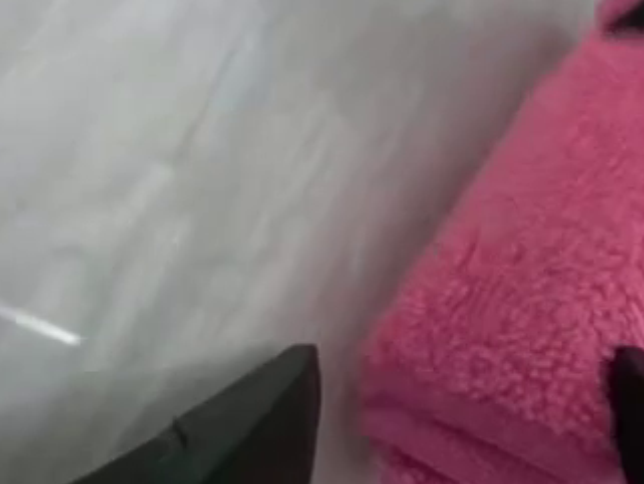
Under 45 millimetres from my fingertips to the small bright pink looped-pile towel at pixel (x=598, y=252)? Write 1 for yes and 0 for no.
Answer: 1
